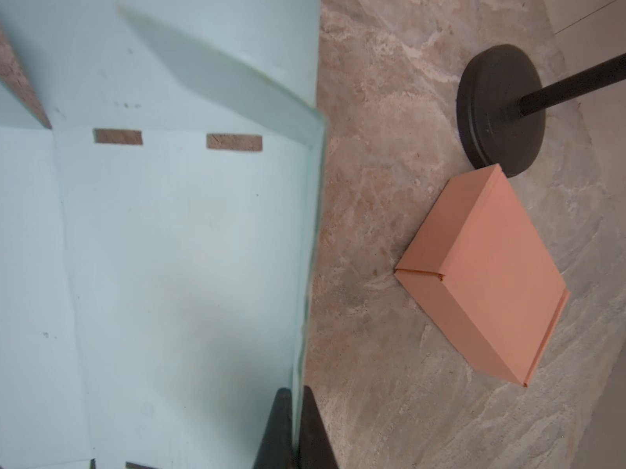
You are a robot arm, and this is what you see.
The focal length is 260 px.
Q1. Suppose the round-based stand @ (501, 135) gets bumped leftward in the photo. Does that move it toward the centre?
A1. yes

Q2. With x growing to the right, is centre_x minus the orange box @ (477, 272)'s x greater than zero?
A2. no

